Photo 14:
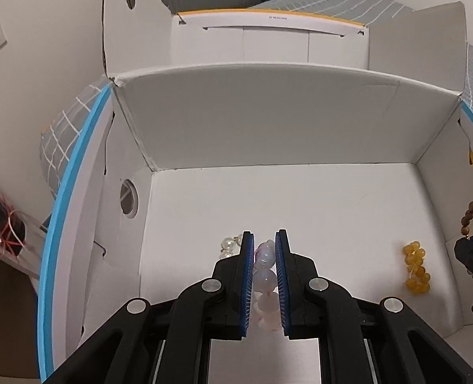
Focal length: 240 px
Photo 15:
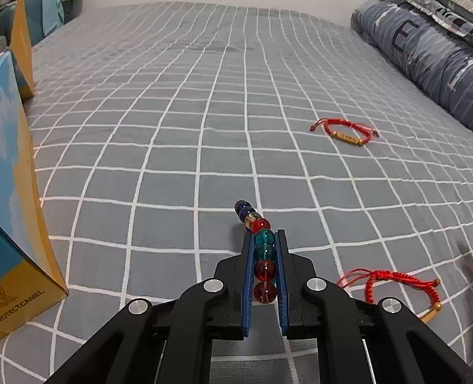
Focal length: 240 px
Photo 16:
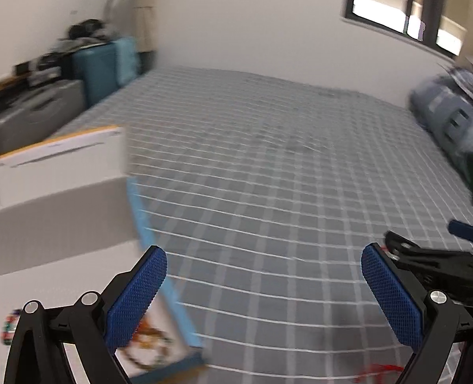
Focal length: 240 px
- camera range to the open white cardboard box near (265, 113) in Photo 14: 20 centimeters
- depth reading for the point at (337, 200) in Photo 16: 48 centimeters
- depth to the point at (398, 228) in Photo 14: 21 centimeters
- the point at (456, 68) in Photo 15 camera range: 41 centimeters
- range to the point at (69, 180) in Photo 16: 44 centimeters
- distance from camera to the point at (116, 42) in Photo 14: 16 centimeters
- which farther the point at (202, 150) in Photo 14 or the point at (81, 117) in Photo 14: The point at (81, 117) in Photo 14
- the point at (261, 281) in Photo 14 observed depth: 11 centimeters
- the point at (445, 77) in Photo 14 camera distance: 17 centimeters
